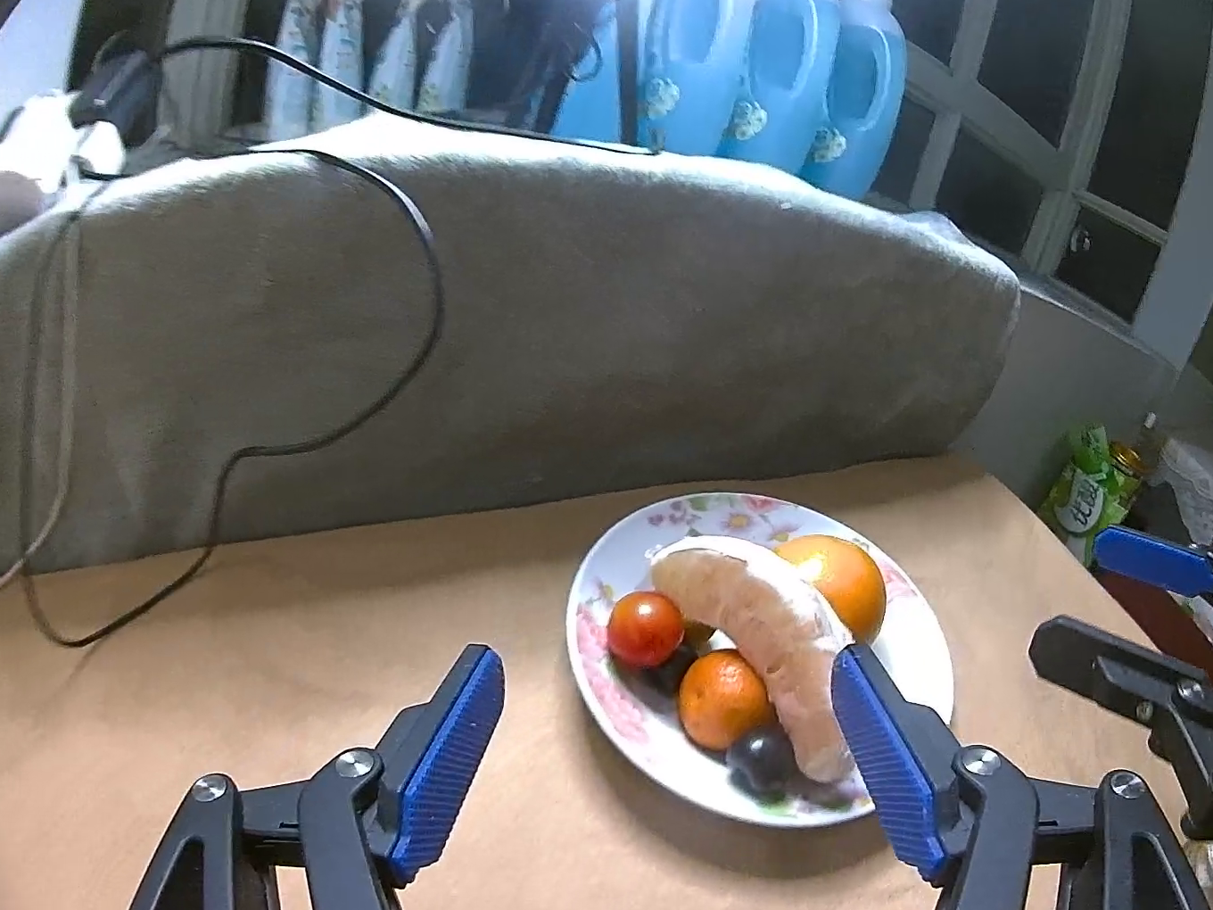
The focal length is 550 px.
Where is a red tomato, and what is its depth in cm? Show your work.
Pixel: (646, 624)
Edge pixels: (607, 629), (683, 629)
Apparent span = 683 - 607 = 76 px
True span ≈ 2.9 cm
Distance from the camera = focal length · true span / apparent span = 550 · 2.9 / 76 = 21.0 cm
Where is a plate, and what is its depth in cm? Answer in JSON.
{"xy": [636, 717], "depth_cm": 19.5}
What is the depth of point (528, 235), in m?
0.204
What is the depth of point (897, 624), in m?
0.256
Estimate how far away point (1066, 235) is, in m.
1.322
